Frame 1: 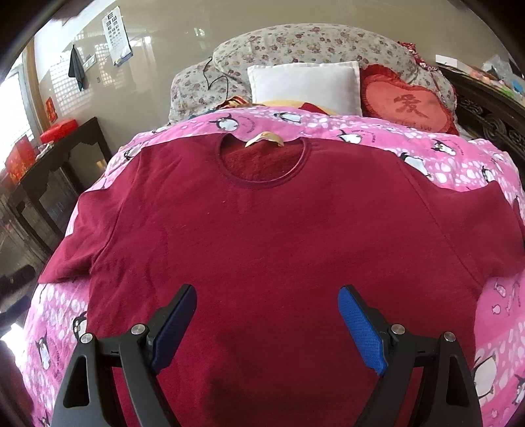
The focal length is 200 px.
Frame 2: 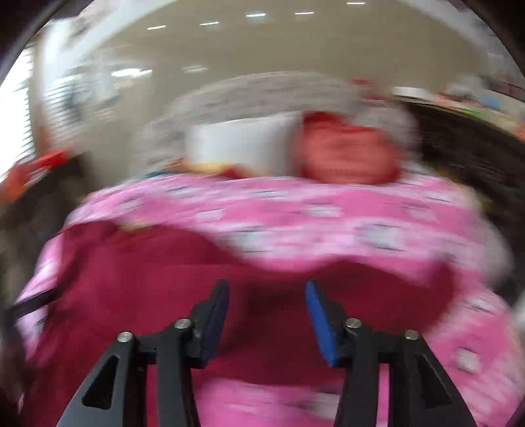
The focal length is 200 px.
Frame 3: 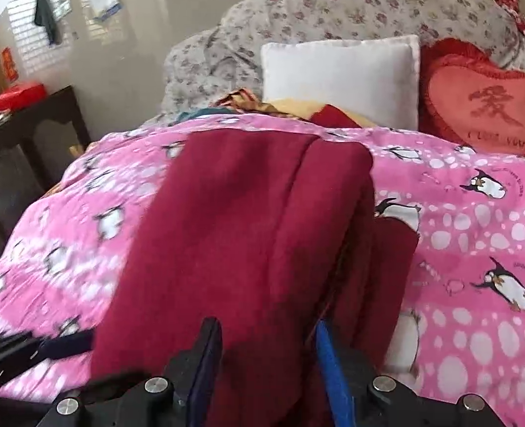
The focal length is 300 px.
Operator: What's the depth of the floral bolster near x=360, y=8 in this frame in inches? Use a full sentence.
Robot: The floral bolster near x=360, y=8 lies at roughly 26.6 inches from the camera.
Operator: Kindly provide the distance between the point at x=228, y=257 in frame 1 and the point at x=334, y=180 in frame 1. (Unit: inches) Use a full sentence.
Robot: A straight line from the point at x=228, y=257 in frame 1 to the point at x=334, y=180 in frame 1 would be 4.5 inches long.
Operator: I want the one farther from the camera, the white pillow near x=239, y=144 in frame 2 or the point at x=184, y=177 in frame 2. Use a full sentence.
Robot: Looking at the white pillow near x=239, y=144 in frame 2 and the point at x=184, y=177 in frame 2, the one further back is the white pillow near x=239, y=144 in frame 2.
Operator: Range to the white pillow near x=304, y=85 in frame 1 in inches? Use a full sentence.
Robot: The white pillow near x=304, y=85 in frame 1 lies at roughly 22.2 inches from the camera.
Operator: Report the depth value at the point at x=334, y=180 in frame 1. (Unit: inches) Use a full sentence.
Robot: Along the camera's viewing axis, the point at x=334, y=180 in frame 1 is 6.7 inches out.
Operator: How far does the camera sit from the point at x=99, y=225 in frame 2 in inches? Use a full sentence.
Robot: The picture puts the point at x=99, y=225 in frame 2 at a depth of 10.6 inches.
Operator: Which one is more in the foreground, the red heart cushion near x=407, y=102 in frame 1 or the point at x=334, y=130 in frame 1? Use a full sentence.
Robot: Depth-wise, of the red heart cushion near x=407, y=102 in frame 1 and the point at x=334, y=130 in frame 1, the nearer is the point at x=334, y=130 in frame 1.
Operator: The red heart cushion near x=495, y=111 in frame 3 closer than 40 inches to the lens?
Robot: yes
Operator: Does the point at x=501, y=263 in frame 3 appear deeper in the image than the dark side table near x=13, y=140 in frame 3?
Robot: no
